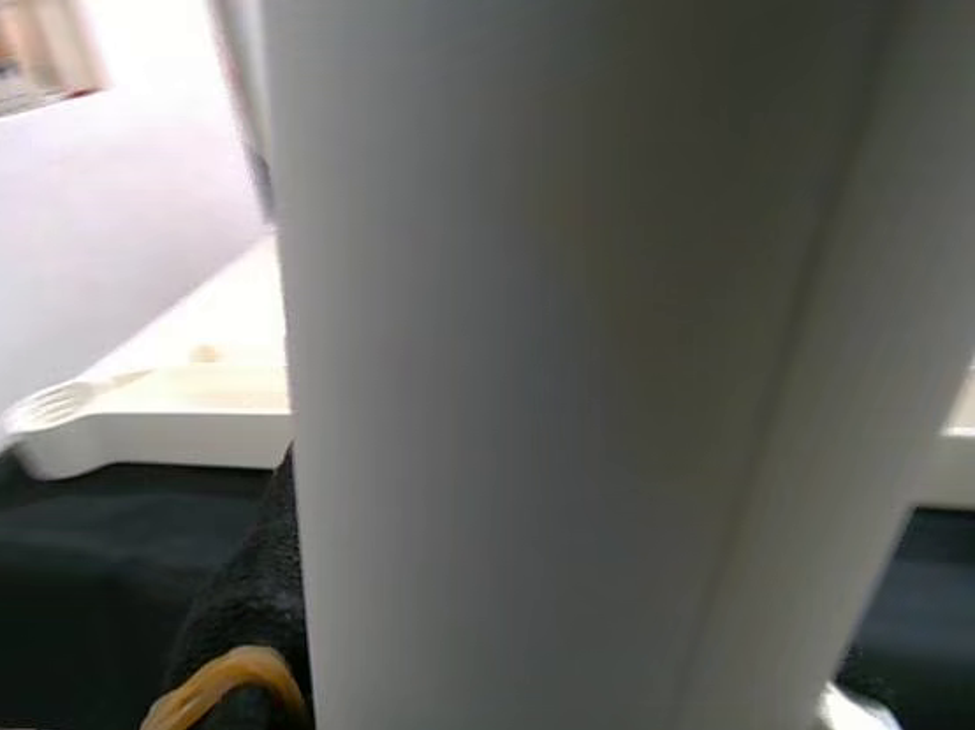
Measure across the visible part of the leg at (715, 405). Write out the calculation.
Actual size: about 5.1 cm
Edge pixels: (293, 405), (949, 405)
Apparent size = 949 - 293 = 656 px
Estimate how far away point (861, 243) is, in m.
0.044
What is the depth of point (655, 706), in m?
0.062
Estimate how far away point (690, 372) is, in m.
0.047
